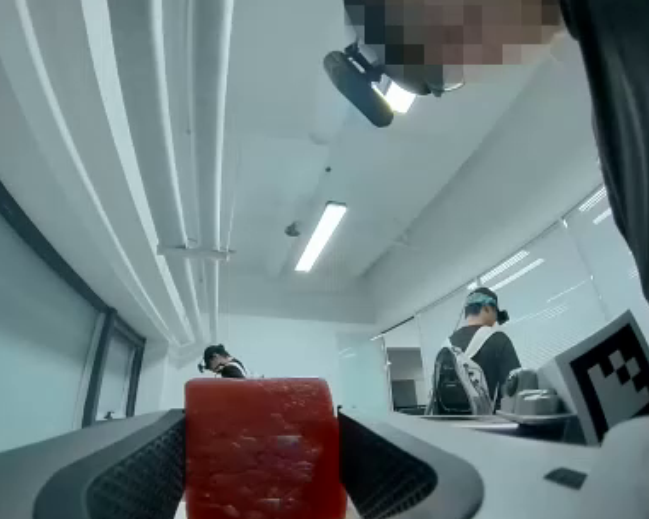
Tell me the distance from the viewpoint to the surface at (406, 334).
Roughly 411.9 cm
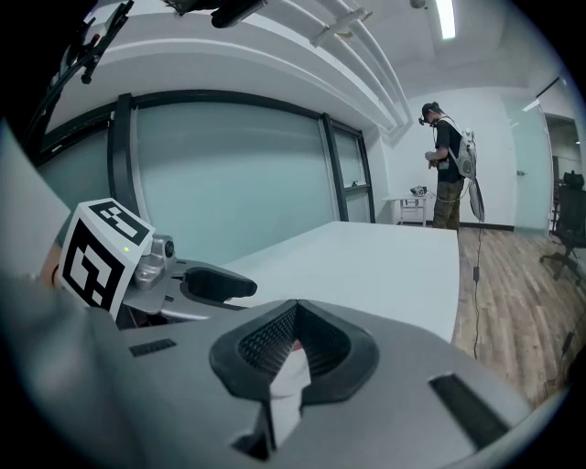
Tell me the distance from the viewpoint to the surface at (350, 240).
Roughly 48.9 cm
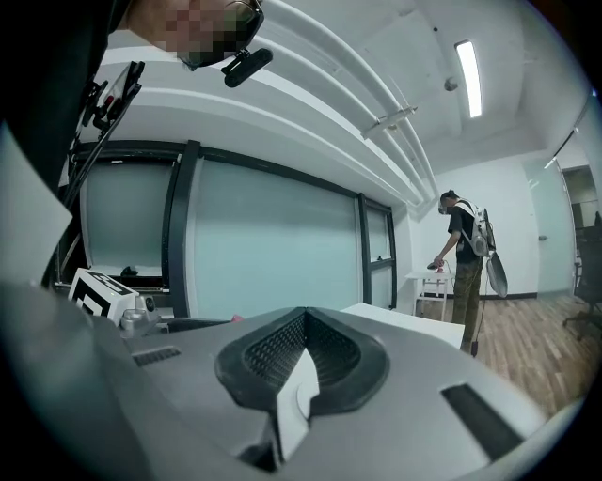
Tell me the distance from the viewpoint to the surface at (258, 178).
Roughly 95.3 cm
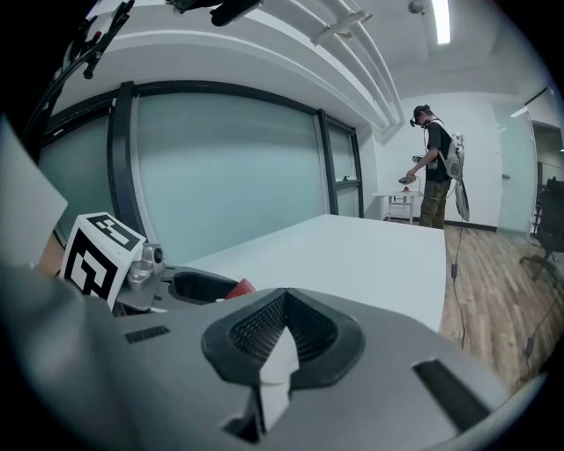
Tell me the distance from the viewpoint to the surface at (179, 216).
Roughly 65.5 cm
